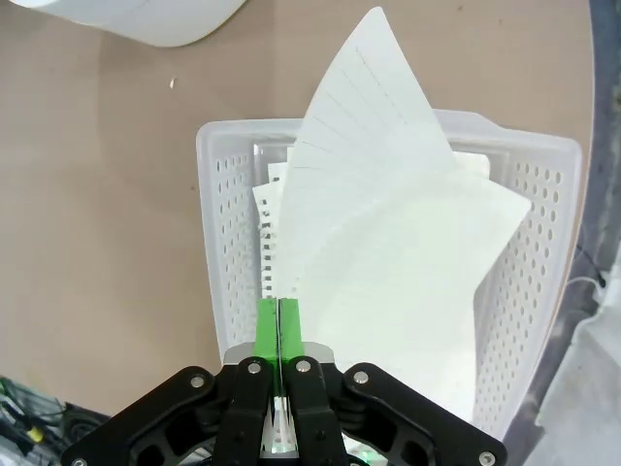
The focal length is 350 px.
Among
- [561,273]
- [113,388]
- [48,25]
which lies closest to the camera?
[561,273]

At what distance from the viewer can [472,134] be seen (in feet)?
0.521

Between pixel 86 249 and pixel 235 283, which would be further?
pixel 86 249

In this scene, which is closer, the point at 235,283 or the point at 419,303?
the point at 235,283

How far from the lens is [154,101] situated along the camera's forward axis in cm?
23.1

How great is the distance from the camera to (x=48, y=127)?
24.0cm

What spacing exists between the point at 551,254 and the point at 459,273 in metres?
0.076

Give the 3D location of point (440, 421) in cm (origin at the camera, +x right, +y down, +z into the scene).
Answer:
(3.4, 4.8, 8.1)

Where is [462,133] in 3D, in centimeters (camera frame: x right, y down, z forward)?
(7.5, -5.3, 15.9)

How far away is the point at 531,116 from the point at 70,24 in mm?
382

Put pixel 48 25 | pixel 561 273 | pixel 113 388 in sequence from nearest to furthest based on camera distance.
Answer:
1. pixel 561 273
2. pixel 48 25
3. pixel 113 388

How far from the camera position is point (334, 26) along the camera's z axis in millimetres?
209

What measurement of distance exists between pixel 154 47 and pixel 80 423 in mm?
717

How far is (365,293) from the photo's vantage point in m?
0.256

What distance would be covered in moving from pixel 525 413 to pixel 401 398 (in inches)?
71.44

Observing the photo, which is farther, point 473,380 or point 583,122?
point 473,380

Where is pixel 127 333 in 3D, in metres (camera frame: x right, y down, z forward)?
(-0.176, 0.089, 0.301)

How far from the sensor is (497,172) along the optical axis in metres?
0.225

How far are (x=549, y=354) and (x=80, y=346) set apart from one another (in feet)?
5.420

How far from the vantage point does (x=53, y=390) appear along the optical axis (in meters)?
0.348

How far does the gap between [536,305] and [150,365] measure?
0.336m

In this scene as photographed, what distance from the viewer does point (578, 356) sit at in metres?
1.108

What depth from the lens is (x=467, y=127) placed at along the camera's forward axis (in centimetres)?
15.6
